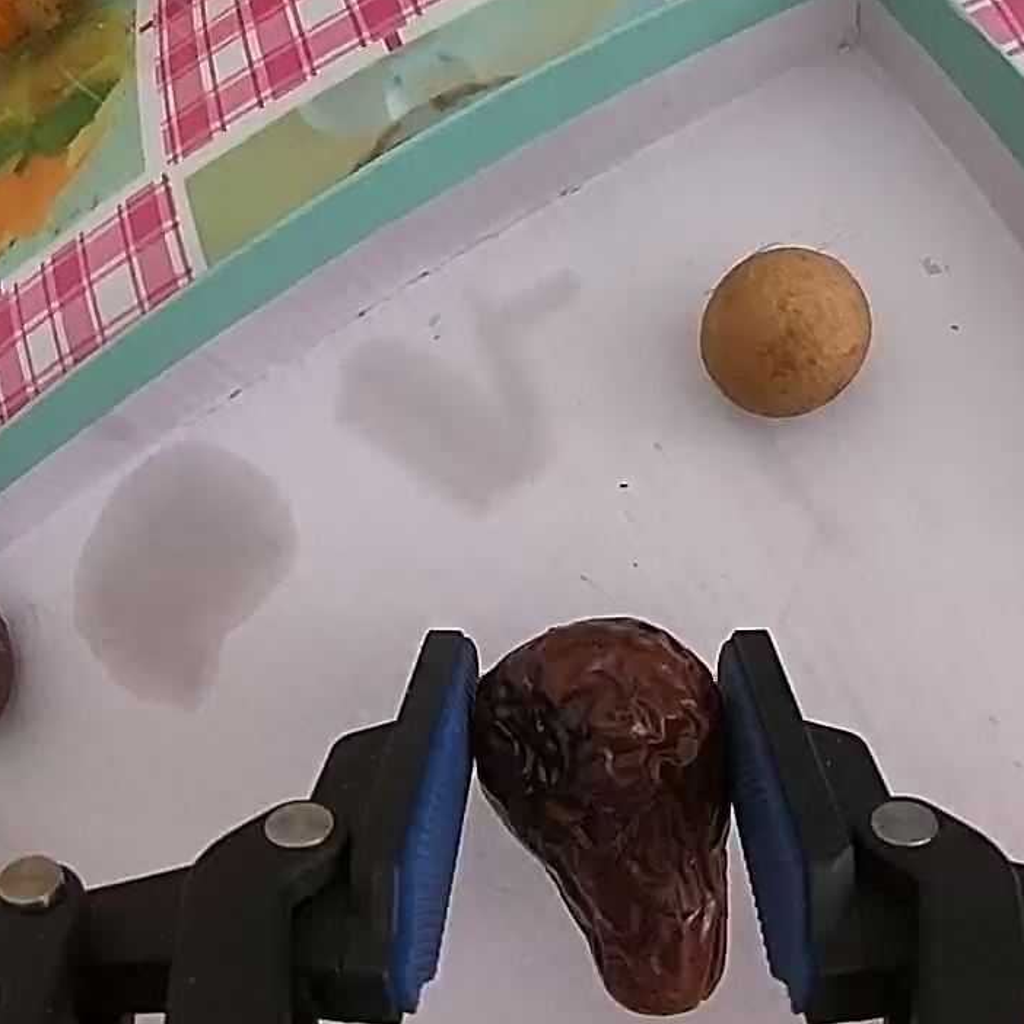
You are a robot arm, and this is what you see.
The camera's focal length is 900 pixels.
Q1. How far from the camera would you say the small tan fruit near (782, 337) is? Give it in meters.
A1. I'd estimate 0.126 m.

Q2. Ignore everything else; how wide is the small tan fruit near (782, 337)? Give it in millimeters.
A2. About 26 mm across.

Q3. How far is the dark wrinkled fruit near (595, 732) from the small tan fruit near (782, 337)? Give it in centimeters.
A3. The distance is about 6.1 cm.

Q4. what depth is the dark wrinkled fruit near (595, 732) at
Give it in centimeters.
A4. Estimated at 10.0 cm.

